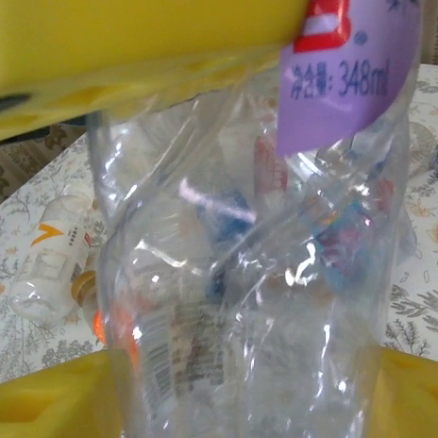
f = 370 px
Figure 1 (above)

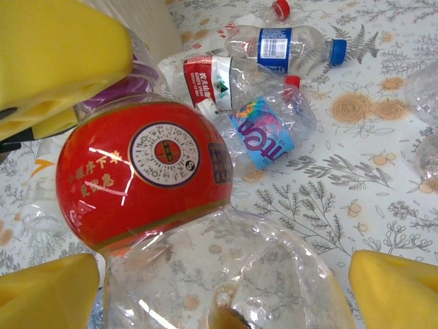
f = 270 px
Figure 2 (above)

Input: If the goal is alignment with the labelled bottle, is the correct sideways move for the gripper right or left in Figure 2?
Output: right
